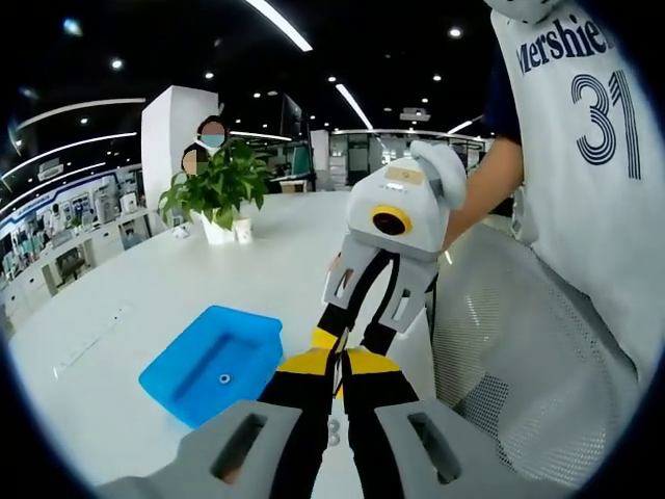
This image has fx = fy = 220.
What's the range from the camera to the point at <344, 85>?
Estimated at 3.300 m.
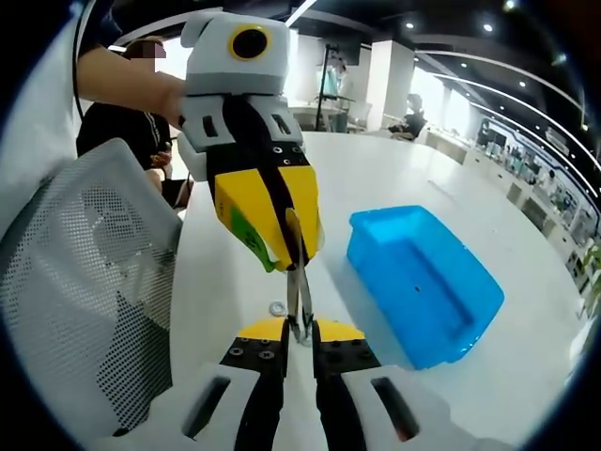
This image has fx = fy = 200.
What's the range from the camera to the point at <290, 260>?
Estimated at 0.079 m.
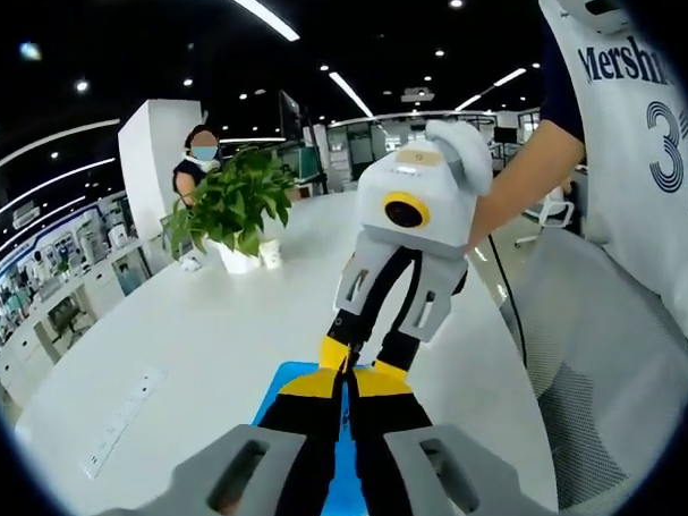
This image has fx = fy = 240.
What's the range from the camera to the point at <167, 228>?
Estimated at 0.528 m.
